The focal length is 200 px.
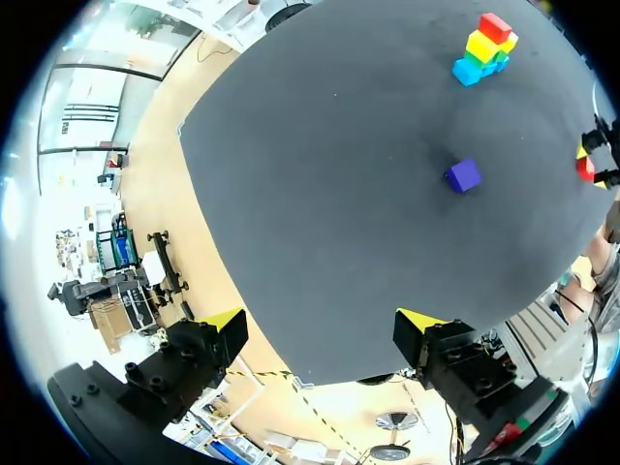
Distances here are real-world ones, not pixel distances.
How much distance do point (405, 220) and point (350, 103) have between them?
17.5 cm

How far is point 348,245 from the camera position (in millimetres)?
266

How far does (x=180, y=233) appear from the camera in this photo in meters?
1.62

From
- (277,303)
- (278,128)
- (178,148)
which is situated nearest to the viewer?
(278,128)

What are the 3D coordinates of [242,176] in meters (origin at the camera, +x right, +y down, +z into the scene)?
(-0.129, -0.101, 0.315)

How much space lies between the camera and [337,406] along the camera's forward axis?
129.9cm

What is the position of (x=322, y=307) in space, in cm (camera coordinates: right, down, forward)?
(0.4, 10.6, 29.5)

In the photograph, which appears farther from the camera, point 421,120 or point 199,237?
point 199,237

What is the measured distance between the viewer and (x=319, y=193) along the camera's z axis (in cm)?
27.0

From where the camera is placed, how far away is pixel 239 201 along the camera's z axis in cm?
32.4

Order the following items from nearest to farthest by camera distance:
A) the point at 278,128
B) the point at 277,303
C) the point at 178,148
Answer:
the point at 278,128 → the point at 277,303 → the point at 178,148

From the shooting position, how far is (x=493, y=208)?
185mm

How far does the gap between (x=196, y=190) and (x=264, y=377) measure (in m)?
1.86

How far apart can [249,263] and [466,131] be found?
38.6 cm

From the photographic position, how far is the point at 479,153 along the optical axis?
0.18 m

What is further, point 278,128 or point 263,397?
point 263,397

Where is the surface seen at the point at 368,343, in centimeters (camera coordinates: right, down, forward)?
(7.5, 16.2, 27.5)

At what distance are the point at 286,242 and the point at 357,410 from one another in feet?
5.78

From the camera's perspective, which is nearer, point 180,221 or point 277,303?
point 277,303

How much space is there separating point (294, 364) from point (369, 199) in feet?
1.08

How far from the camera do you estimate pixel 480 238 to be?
19.7 cm

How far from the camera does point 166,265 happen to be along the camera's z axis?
63.37 inches

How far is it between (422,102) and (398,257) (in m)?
0.21
